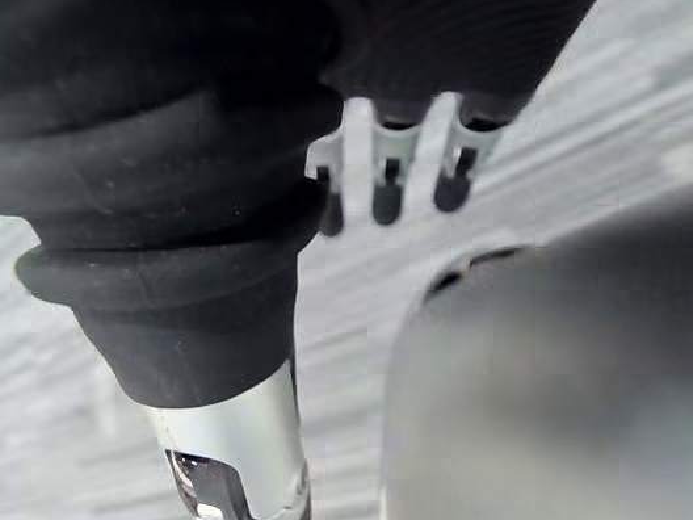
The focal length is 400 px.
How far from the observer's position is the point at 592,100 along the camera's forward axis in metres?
0.56

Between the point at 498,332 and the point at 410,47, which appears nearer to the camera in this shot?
the point at 410,47

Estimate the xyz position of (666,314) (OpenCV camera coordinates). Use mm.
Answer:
(73, 12, 89)

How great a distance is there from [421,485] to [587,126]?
1.959ft

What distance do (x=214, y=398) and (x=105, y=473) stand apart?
0.96 m

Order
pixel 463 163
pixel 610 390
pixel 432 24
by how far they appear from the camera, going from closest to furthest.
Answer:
pixel 432 24
pixel 610 390
pixel 463 163

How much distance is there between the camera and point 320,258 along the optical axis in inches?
26.97

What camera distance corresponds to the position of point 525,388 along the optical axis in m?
0.10

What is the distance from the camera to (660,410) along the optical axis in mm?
80

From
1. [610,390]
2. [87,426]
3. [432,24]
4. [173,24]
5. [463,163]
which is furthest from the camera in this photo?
[87,426]

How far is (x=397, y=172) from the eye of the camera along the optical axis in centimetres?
16.8

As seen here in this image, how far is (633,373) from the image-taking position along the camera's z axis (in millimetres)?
87

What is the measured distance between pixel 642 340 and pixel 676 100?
0.60m

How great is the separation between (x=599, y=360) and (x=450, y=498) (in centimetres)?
5.0

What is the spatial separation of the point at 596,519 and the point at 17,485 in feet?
4.06

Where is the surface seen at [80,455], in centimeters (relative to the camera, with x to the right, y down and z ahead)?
(-55.9, 41.2, 83.6)

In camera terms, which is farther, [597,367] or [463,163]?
[463,163]

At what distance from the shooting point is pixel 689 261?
92 millimetres

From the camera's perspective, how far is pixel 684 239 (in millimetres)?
96

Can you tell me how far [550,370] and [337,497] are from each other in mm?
587

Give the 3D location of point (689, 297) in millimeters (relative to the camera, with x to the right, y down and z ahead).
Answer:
(78, 9, 88)

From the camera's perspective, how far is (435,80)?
0.09 meters

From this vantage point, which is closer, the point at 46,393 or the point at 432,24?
the point at 432,24
